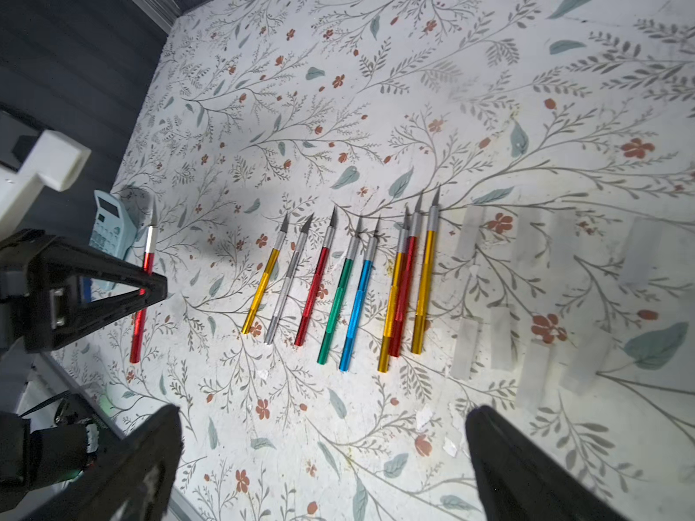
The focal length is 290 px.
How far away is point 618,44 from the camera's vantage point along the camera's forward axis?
8.88 inches

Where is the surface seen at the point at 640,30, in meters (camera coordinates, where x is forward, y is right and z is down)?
(0.221, 0.210, -0.154)

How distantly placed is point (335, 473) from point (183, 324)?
9.98 inches

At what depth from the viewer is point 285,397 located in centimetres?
27.7

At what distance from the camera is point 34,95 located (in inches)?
19.15

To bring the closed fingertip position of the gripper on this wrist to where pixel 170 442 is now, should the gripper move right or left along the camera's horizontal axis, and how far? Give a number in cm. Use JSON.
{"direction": "left", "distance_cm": 4.8}

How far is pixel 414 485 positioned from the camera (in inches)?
8.46

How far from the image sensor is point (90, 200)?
57.1 centimetres

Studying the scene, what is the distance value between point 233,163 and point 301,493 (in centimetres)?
36.7

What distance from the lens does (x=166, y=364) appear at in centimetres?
36.2

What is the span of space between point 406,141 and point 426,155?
2.6cm

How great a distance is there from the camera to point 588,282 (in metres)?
0.200

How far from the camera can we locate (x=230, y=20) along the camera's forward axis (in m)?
0.500

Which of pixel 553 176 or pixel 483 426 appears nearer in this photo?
pixel 483 426

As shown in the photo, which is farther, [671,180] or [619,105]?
[619,105]

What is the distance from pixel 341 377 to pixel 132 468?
0.199 m

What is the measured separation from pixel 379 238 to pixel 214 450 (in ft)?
0.867

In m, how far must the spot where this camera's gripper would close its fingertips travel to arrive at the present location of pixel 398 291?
0.162

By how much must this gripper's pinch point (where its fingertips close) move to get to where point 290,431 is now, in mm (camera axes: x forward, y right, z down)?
(170, -47, 96)

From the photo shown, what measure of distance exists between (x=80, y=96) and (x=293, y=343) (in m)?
0.661

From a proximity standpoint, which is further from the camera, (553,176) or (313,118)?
(313,118)

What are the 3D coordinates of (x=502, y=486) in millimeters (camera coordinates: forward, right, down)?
(84, 42, 58)

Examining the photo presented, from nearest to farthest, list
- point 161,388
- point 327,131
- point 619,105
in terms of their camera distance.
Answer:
point 619,105, point 327,131, point 161,388

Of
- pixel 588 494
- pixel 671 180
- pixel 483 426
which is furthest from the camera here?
pixel 671 180

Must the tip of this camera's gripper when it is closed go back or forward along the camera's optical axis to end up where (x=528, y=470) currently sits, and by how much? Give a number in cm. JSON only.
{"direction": "back", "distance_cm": 2.4}

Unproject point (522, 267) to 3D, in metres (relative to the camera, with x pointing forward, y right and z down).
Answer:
(0.219, 0.124, 0.004)

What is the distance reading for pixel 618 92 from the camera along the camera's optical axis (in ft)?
0.717
